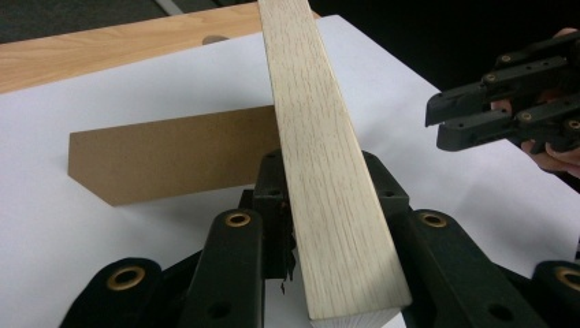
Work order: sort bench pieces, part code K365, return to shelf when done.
Prompt: how far behind the surface at column 326, row 118, depth-wise, is the plain brown cardboard stand near column 171, row 149? Use cm. Digits only.
Response: 12.8

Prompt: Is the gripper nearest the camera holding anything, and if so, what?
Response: It appears to be holding a long, pale block with a wood-grain look.

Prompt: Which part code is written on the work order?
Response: K365

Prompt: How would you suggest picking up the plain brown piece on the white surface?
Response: Grip it gently by opposite edges

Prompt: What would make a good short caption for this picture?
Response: Black grippers at a white work surface

